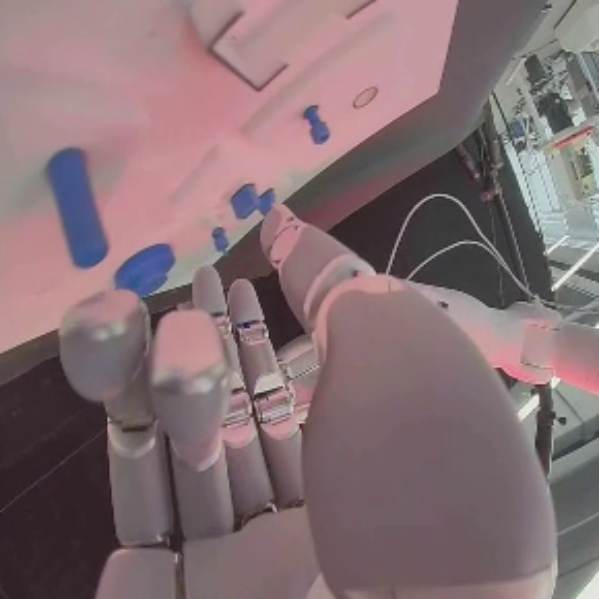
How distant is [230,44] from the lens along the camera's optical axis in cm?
8.8

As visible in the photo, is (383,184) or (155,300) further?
(383,184)

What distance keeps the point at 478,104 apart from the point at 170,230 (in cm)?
46.4

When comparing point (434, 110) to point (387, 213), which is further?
point (387, 213)

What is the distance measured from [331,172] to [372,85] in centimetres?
15.9

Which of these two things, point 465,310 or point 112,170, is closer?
point 112,170

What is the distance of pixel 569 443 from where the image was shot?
2118mm

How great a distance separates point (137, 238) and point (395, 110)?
262 mm

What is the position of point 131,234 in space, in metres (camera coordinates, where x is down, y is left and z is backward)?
(-0.043, 0.130, -0.195)

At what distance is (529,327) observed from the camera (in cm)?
37.3

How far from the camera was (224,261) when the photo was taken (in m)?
0.444

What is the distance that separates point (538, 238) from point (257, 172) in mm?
1499

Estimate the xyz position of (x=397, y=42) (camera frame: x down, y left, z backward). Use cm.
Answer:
(-14.3, -6.2, -15.5)

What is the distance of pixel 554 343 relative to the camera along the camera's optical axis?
350mm

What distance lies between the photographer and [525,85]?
1.983 metres

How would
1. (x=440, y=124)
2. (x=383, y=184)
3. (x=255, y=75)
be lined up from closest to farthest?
1. (x=255, y=75)
2. (x=440, y=124)
3. (x=383, y=184)

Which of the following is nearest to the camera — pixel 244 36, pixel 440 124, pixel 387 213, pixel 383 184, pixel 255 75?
pixel 244 36

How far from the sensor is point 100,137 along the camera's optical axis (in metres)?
0.105

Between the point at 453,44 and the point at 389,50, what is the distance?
0.079m

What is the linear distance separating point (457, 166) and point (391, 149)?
391 millimetres

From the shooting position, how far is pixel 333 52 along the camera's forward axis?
14.2 centimetres

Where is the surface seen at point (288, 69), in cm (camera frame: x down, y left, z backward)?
(-10.4, 0.8, -14.0)

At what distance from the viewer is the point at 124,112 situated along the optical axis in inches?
4.11
